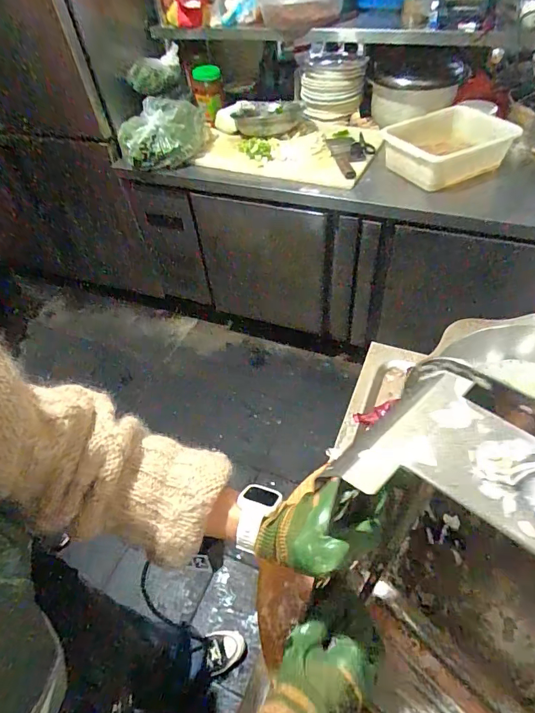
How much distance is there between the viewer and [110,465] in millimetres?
378

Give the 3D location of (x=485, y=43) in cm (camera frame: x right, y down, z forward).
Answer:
(60.0, -86.1, 115.3)

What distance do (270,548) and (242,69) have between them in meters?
1.608

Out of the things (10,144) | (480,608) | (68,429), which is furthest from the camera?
(10,144)

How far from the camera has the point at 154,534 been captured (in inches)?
15.31

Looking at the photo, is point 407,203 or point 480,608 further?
point 407,203

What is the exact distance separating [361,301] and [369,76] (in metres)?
0.718

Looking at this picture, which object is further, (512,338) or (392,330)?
(392,330)

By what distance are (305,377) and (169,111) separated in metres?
1.065

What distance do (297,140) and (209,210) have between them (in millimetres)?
351

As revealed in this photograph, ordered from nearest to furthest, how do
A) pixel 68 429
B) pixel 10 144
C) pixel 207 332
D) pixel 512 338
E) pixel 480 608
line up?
pixel 68 429
pixel 480 608
pixel 512 338
pixel 10 144
pixel 207 332

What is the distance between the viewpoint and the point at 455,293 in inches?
51.51

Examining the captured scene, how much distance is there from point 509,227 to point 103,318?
157.2cm

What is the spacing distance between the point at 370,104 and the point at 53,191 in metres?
1.159

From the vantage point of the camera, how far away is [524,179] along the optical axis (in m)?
1.230

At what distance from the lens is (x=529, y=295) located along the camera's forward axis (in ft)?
4.053

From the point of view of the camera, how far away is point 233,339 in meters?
1.797

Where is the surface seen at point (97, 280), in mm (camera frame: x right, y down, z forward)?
(-739, -329, 1822)

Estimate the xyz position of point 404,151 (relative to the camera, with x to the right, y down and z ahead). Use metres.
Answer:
(0.379, -0.566, 1.155)

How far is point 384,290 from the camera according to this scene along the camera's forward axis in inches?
55.60

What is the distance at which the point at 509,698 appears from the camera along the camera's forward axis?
1.471 feet

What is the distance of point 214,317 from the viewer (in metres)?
1.803

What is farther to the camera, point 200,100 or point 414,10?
point 200,100
